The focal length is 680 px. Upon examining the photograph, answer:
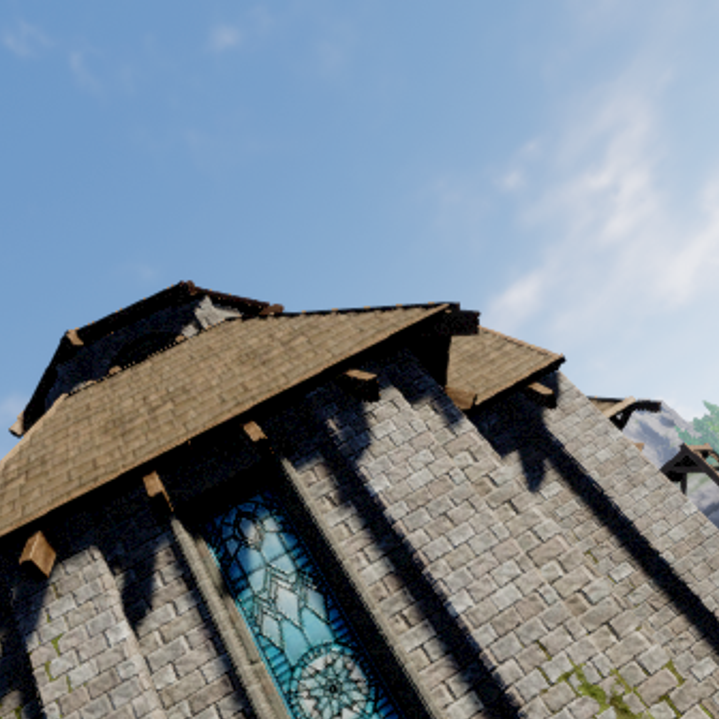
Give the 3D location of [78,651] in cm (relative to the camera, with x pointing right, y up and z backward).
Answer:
(-281, -294, -660)

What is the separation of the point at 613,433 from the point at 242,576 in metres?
6.63

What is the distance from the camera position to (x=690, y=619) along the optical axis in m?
9.68

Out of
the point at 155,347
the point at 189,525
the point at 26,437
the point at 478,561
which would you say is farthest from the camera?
the point at 155,347

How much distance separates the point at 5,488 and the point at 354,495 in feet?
14.1

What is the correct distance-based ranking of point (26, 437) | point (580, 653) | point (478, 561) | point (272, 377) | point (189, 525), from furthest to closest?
point (26, 437) → point (272, 377) → point (189, 525) → point (478, 561) → point (580, 653)

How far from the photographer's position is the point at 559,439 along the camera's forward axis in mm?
11153

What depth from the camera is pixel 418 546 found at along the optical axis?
7119 millimetres

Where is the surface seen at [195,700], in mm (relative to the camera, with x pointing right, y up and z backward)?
(-1601, -3341, -6507)

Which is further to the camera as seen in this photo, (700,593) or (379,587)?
(700,593)

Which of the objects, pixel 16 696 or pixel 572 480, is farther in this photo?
pixel 572 480

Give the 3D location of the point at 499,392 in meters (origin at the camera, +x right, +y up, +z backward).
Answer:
(2.24, -0.61, -11.30)

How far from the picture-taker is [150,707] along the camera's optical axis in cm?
629

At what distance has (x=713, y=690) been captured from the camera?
9154 millimetres

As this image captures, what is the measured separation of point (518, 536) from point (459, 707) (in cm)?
182

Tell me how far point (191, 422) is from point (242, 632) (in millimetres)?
2454

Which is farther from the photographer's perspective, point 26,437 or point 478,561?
point 26,437

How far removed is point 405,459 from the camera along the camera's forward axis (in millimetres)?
7719

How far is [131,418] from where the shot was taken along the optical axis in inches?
349

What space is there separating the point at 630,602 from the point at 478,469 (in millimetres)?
3845

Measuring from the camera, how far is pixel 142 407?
29.7 ft

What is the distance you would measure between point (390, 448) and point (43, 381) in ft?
29.9

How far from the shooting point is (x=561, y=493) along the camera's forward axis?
10845mm
